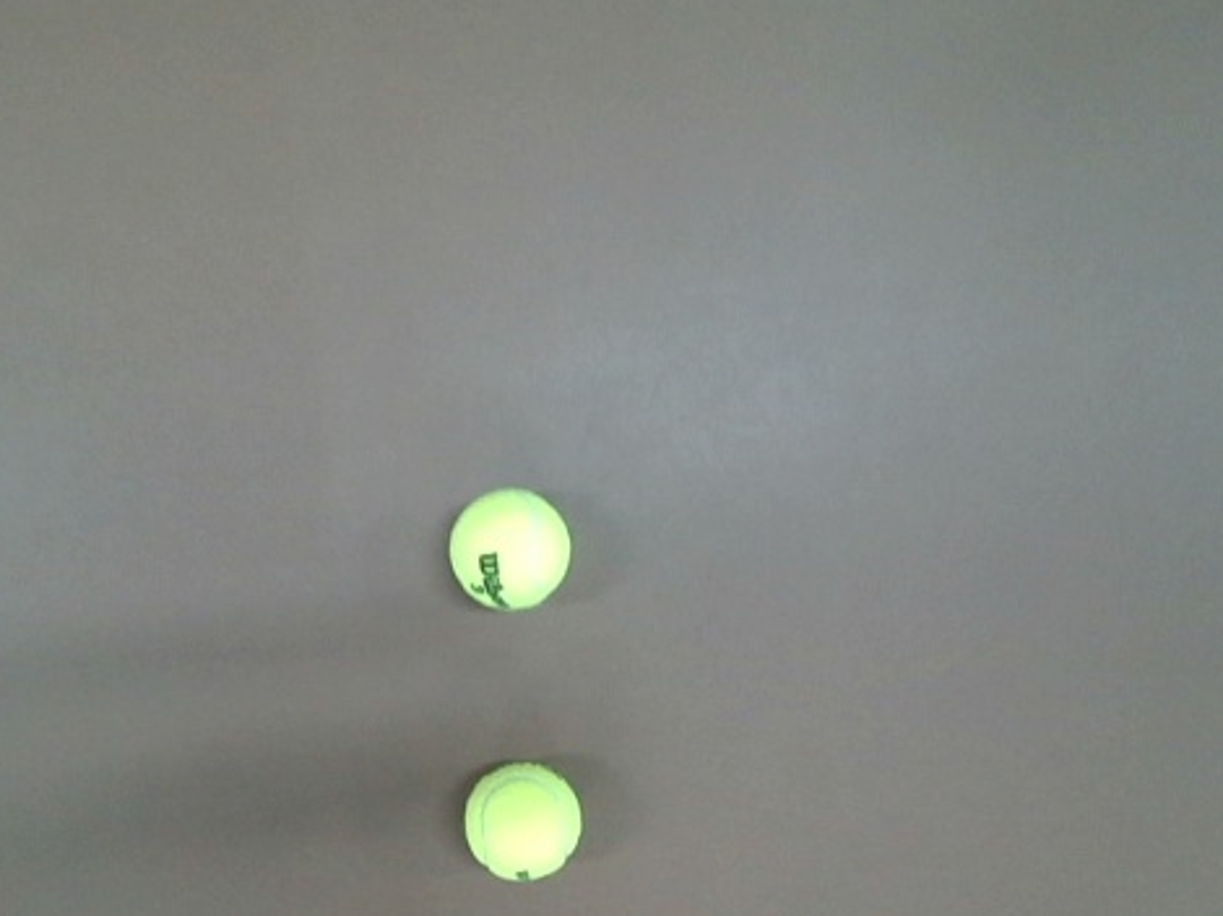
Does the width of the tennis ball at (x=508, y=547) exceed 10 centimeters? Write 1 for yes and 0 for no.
0

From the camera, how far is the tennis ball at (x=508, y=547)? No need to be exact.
21 inches.

